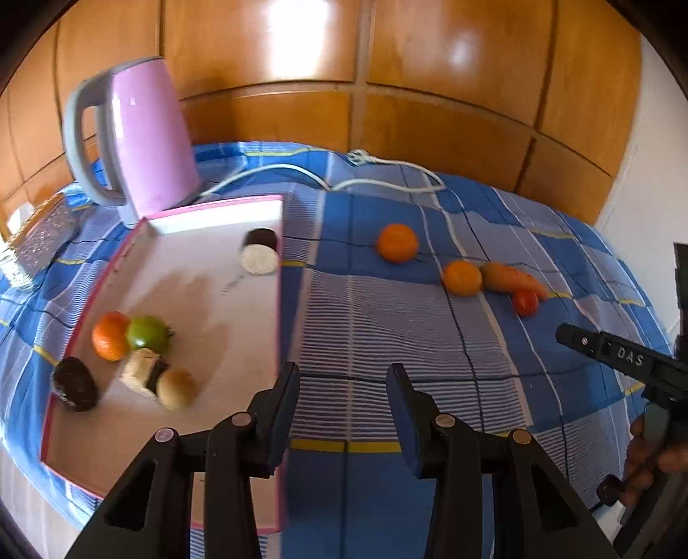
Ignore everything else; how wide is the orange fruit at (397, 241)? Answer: 4.1 cm
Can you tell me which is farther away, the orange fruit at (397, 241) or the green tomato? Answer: the orange fruit
